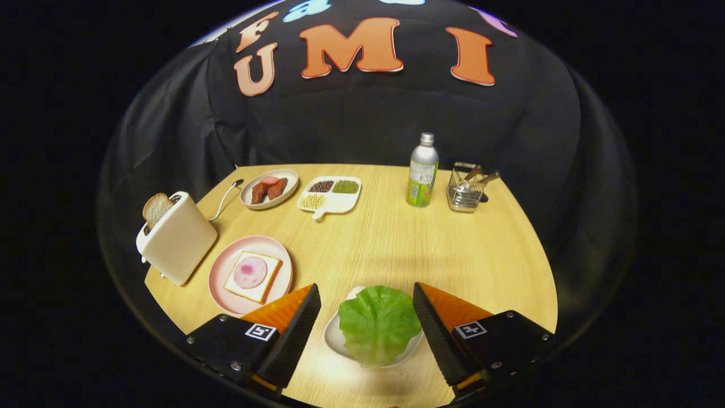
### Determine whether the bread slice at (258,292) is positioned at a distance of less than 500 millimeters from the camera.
Yes

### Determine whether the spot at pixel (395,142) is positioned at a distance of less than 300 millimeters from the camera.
No

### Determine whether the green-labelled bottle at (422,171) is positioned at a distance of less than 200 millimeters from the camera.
No

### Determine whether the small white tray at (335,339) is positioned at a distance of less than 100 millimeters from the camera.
No

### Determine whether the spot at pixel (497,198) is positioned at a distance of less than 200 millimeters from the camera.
No

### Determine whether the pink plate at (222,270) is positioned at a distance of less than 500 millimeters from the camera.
Yes

